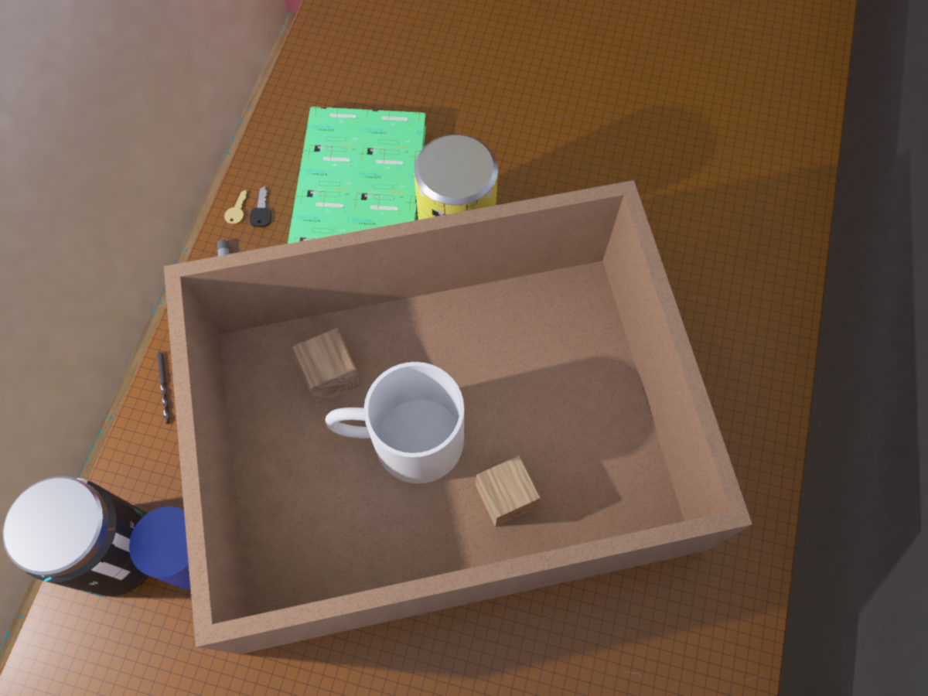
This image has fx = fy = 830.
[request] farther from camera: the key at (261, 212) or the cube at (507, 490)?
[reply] key
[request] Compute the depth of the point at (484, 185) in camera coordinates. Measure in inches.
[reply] 28.4
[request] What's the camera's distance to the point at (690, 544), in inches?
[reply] 24.9
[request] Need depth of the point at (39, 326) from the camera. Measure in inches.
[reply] 46.3
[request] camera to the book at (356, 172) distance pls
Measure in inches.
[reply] 32.8
